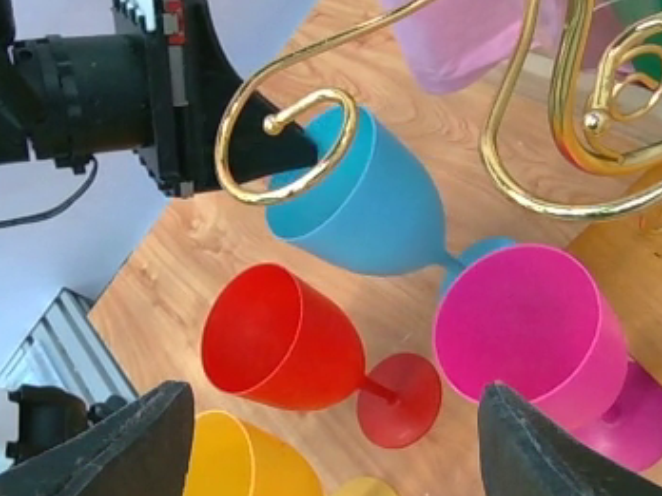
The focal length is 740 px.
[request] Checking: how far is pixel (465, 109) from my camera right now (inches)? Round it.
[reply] 26 in
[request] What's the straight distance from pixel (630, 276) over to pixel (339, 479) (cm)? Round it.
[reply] 26 cm
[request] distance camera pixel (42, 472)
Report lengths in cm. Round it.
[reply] 10 cm
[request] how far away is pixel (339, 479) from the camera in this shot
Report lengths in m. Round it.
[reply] 0.56 m
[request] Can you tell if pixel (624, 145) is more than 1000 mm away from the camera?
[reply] no
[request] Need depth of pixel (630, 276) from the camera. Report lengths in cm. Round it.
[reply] 47 cm
